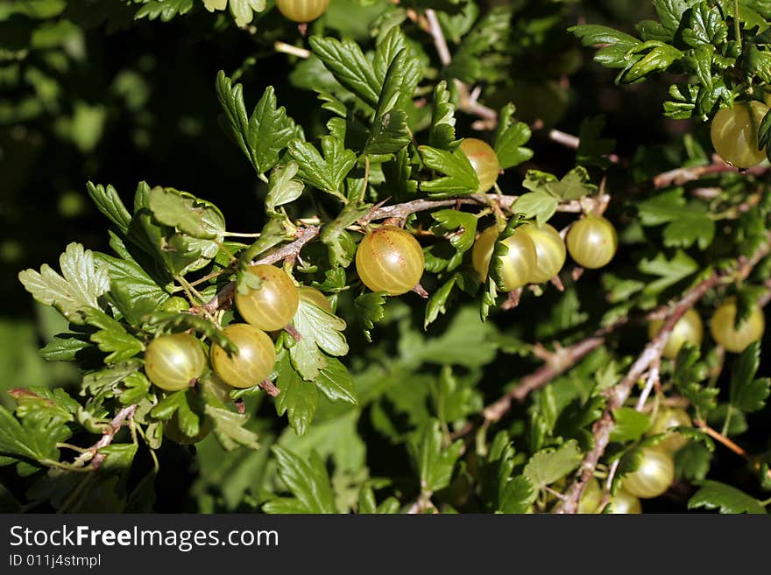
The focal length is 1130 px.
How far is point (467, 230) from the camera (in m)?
0.30
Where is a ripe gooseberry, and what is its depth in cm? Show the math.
Pixel: (390, 261)
Edge pixels: (364, 237), (416, 284)
Size in pixels = sqrt((416 - 364)^2 + (284 - 237)^2) = 70 px
Actual size: about 1.8 cm
Depth = focal length * actual size / size in pixels = 1130 * 1.8 / 70 = 29.1 cm
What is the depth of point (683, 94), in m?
0.29
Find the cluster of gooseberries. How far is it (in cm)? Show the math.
Pixel: (246, 338)
Edge pixels: (162, 389), (311, 287)
Size in pixels = sqrt((311 - 162)^2 + (389 - 287)^2) = 181 px
Actual size: about 4.4 cm
Depth = focal length * actual size / size in pixels = 1130 * 4.4 / 181 = 27.5 cm
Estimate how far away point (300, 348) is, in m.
0.29
